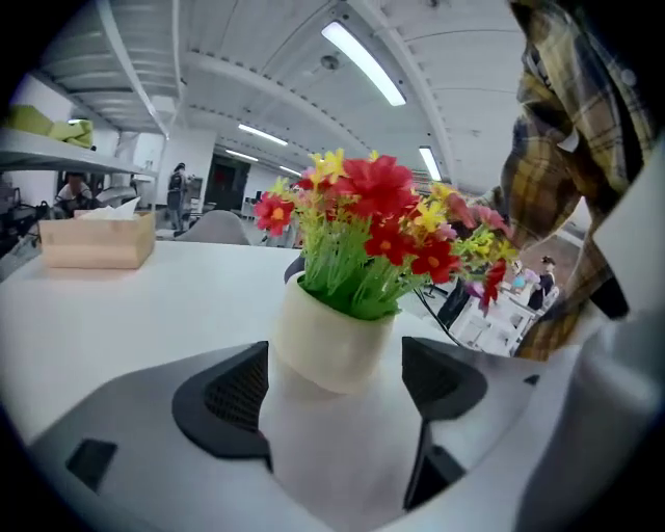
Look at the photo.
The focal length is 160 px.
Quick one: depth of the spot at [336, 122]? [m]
It's 2.52 metres away.
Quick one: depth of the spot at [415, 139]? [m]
It's 2.33 metres away.
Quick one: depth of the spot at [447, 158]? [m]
It's 2.21 metres away.
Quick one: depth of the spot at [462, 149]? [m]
It's 1.94 metres away.
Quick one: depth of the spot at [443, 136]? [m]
It's 1.74 metres away.
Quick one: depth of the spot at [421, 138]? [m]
It's 2.23 metres away.
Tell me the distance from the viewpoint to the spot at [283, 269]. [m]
Looks like 0.36 metres.
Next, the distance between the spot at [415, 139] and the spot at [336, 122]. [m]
1.60 metres or so.
